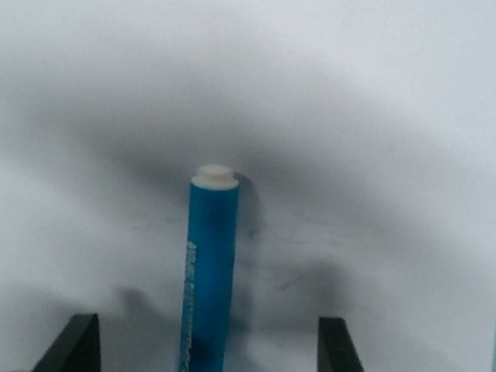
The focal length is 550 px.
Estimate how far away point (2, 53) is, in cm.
17.9
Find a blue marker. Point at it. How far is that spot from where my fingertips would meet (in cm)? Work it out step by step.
Where the fingertips would meet: pixel (212, 344), depth ≈ 16.4 cm
Blue marker: pixel (211, 193), depth ≈ 17.3 cm
Forward = object depth - fingertip depth = 17.3 - 16.4 = 0.9 cm
Right of the fingertips ≈ -0.1 cm
Down from the fingertips ≈ -4.5 cm
Total distance = √(forward² + right² + down²) = √(0.9² + (-0.1)² + (-4.5)²) = 4.6 cm
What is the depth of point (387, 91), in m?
0.181
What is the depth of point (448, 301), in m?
0.193
